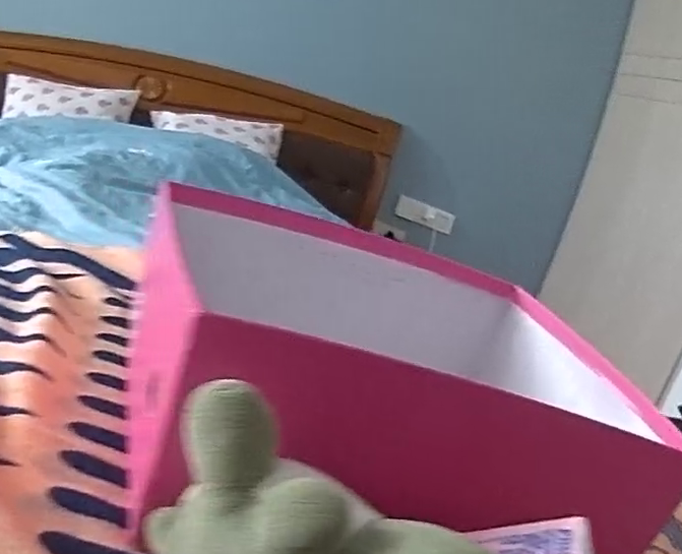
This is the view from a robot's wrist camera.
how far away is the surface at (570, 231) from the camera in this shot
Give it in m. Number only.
2.656
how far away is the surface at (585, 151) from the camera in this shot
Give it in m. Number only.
2.610
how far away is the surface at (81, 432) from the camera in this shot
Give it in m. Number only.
0.285
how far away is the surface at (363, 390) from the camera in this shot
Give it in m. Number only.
0.227
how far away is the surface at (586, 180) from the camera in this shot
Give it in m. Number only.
2.618
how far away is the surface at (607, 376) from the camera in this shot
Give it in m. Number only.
0.390
